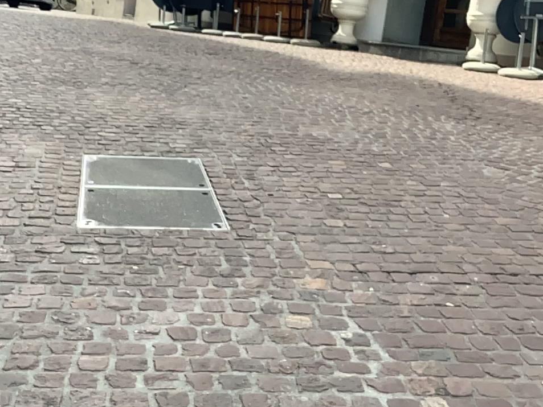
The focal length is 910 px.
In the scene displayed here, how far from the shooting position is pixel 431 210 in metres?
4.56

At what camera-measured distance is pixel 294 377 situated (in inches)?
107

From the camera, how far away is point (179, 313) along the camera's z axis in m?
3.08

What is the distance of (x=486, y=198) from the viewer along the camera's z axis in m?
4.87

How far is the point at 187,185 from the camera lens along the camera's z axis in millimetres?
4619

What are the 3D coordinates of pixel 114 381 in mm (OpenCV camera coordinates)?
(-440, 501, 2580)

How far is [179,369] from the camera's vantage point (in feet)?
8.82

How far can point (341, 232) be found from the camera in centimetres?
412

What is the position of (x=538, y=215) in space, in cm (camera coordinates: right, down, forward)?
(135, 6, 464)

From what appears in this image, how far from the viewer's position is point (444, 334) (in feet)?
10.2

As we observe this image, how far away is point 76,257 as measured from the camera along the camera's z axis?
3494mm
